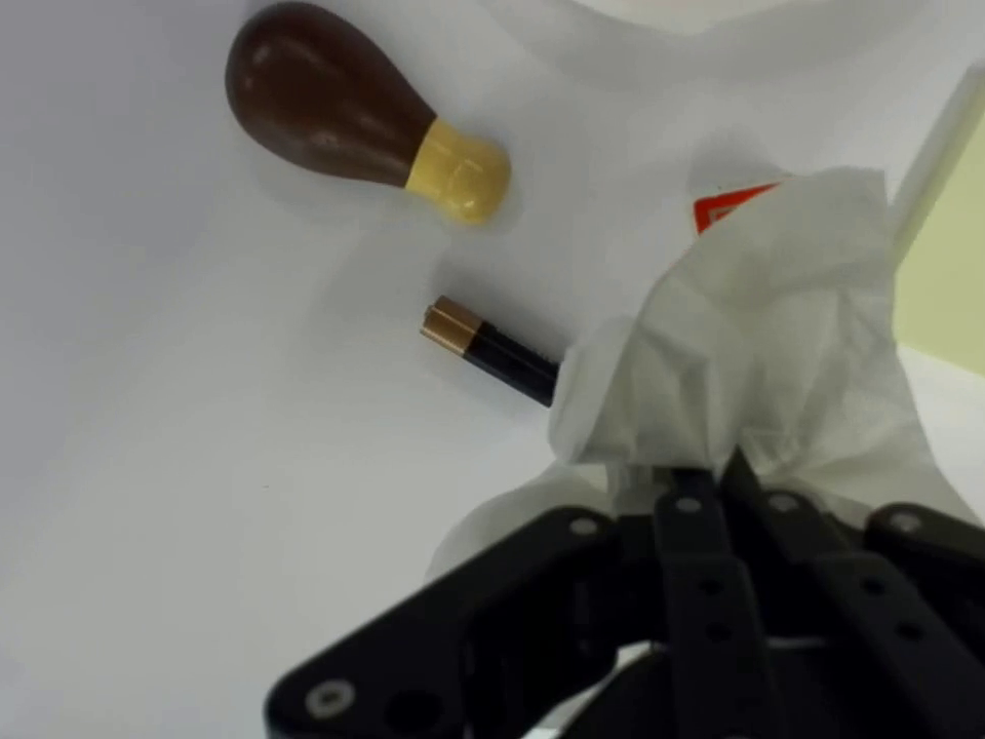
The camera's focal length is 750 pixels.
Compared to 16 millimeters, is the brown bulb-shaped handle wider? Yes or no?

Yes.

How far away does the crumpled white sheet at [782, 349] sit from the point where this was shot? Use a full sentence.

The camera is separated from the crumpled white sheet by 149 millimeters.

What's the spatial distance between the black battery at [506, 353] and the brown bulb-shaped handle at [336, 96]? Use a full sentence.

The vector from the black battery to the brown bulb-shaped handle has a length of 87 millimeters.

